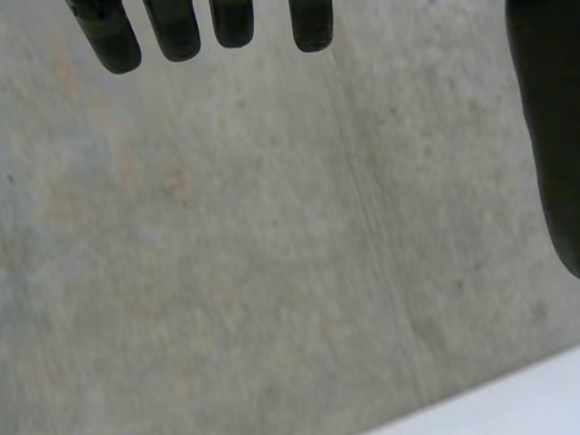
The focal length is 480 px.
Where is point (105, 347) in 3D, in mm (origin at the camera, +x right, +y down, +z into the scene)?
(-236, 167, 641)

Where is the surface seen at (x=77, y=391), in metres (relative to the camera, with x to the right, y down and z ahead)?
(-0.269, 0.221, 0.636)

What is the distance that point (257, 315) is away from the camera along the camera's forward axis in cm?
66.2

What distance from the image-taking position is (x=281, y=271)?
66.7 cm

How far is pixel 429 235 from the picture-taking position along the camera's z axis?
0.692 m

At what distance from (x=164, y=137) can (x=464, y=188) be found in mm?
437

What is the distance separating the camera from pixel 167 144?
654mm

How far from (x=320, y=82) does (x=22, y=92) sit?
39.4 centimetres

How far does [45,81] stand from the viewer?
0.640 m

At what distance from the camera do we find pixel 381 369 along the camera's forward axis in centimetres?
68.0

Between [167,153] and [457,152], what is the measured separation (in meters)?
0.416

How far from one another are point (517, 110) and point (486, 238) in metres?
0.206

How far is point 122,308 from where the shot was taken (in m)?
0.644

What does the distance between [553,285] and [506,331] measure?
106 mm

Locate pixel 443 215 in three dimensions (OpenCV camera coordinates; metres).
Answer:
(0.227, -0.003, 0.695)

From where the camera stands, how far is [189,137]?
0.657 meters

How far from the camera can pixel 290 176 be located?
67.1 cm

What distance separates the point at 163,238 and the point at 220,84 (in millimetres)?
223
